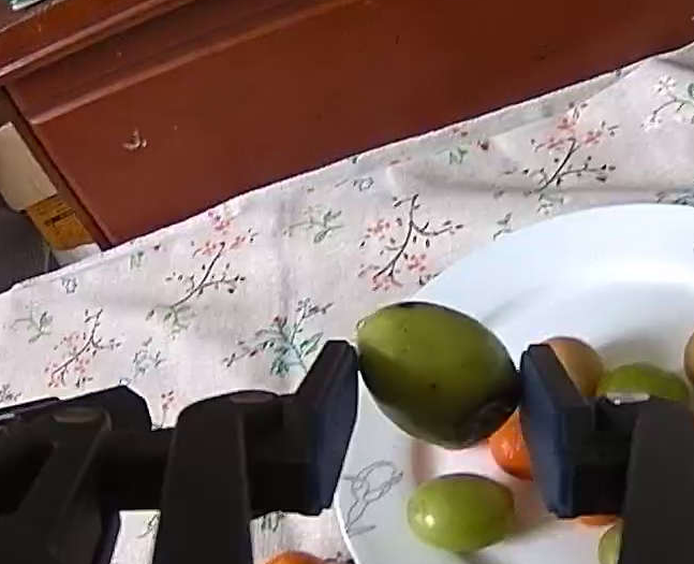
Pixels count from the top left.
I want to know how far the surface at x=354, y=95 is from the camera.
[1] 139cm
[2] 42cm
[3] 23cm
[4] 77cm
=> 2
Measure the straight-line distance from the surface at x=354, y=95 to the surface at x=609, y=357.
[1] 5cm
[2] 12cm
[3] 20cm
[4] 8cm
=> 3
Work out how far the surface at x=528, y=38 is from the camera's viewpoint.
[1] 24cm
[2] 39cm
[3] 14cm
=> 2
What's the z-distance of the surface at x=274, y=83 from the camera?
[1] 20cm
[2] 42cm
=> 2
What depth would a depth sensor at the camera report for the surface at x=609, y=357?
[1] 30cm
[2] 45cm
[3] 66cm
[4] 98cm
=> 1
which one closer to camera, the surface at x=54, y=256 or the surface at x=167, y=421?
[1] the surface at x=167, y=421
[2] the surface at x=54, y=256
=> 1
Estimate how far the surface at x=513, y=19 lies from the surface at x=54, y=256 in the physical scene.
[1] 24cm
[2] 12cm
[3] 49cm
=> 3
